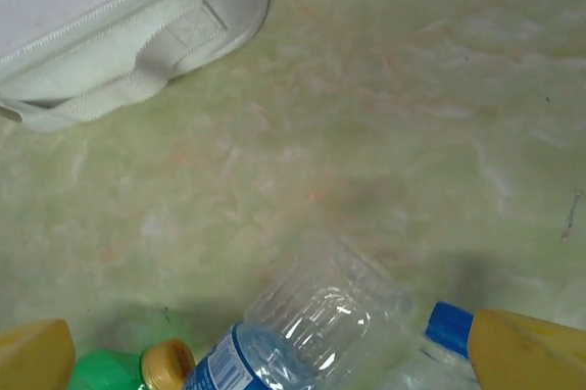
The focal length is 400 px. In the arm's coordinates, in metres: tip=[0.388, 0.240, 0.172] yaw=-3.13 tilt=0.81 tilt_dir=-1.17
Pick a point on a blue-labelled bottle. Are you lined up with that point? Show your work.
Blue-labelled bottle: at (290, 352)
Going straight down, the gripper lands at: (352, 317)
Error right in the image ≈ -0.029 m
Error up in the image ≈ -0.016 m
Image right, in the arm's axes = (cos(yaw), sin(yaw)) = (cos(-3.13), sin(-3.13)) = (-1.000, -0.012)
Image up, in the arm's axes = (-sin(yaw), cos(yaw)) = (0.012, -1.000)
Move = error right × image right + error up × image up = -0.029 × (-1.000, -0.012) + (-0.016) × (0.012, -1.000) = (0.029, 0.016) m
New position = tip + move = (0.388, 0.240) + (0.029, 0.016) = (0.417, 0.256) m
Length of the move = √(0.029² + 0.016²) = 0.033 m
Lined up (within 0.02 m)? 0.033 ≥ 0.02, so no
